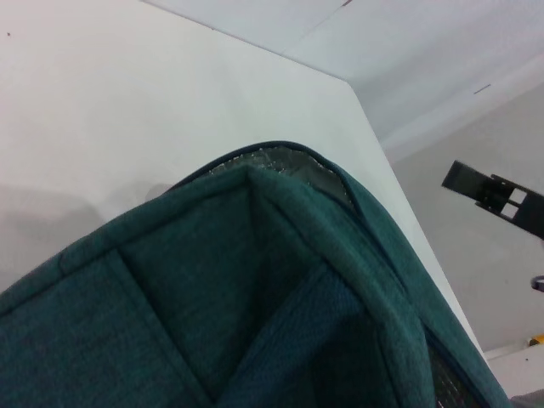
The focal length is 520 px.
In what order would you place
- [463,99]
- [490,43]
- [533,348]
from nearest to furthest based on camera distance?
[490,43]
[463,99]
[533,348]

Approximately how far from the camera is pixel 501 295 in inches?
59.53

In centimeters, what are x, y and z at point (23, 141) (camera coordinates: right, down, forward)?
(-14.4, -3.8, 30.9)

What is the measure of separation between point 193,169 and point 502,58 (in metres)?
0.862

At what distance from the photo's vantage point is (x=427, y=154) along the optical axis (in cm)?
156.0

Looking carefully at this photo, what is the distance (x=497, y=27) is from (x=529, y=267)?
83.7 cm

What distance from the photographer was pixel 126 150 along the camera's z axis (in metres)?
0.375

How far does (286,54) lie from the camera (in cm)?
68.3

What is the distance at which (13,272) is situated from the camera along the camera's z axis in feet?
0.875

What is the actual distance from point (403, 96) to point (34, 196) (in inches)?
34.15

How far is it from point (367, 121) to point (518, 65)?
50.3cm

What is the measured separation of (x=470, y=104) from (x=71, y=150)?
1167 mm

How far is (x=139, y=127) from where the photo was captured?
39.7cm

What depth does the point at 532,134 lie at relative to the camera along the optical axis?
1.428 meters

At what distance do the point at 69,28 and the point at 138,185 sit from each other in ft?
0.428

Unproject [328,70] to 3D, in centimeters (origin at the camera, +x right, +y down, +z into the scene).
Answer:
(9.3, -20.5, 78.2)

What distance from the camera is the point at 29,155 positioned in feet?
1.009

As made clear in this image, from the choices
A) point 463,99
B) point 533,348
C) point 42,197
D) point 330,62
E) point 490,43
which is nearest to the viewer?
point 42,197

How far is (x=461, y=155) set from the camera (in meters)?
1.513

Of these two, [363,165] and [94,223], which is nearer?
[94,223]

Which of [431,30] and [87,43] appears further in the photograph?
[431,30]

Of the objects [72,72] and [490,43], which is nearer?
[72,72]

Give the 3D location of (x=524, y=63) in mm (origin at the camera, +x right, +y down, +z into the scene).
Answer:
(562, -313, 1143)
